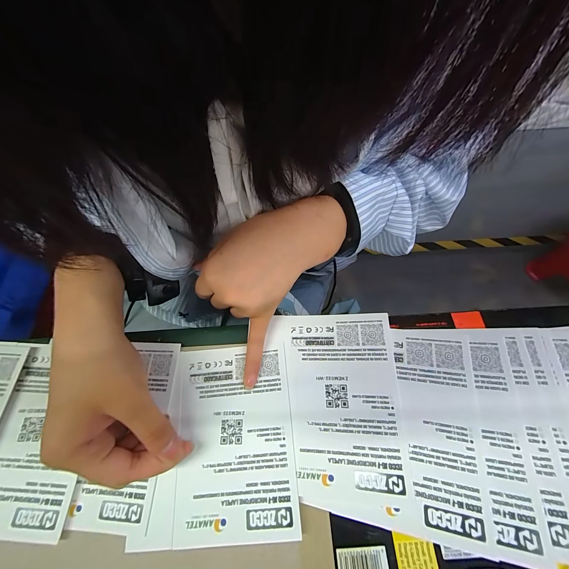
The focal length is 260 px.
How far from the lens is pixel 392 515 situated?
160 millimetres

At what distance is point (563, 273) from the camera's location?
1.015 meters

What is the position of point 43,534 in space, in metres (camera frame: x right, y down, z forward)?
(-0.152, 0.157, 0.161)

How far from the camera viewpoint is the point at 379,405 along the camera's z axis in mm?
182

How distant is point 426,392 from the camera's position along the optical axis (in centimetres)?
18.0

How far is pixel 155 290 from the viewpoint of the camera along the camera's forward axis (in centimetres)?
22.3

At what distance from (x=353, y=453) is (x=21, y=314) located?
0.620 meters

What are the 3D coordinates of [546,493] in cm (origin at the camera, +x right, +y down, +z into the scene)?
(14.2, 11.4, 14.9)

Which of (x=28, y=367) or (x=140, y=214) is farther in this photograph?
(x=28, y=367)

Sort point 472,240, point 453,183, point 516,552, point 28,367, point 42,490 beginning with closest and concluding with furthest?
point 516,552 < point 42,490 < point 28,367 < point 453,183 < point 472,240

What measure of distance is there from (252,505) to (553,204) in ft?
5.406

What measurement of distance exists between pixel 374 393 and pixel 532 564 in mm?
103

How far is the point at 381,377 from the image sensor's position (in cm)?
19.0

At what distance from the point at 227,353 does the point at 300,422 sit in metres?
0.074

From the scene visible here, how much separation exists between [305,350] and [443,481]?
0.366 ft

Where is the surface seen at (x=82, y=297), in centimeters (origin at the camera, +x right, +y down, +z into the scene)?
(-12.8, 0.8, 16.0)

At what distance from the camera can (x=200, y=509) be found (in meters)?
0.169

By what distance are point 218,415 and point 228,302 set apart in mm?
83

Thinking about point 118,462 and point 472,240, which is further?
point 472,240

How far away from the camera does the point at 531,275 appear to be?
111.3 centimetres

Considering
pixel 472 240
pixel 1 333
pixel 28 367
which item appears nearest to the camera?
pixel 28 367

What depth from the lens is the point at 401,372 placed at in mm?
188

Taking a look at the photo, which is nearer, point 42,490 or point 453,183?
point 42,490
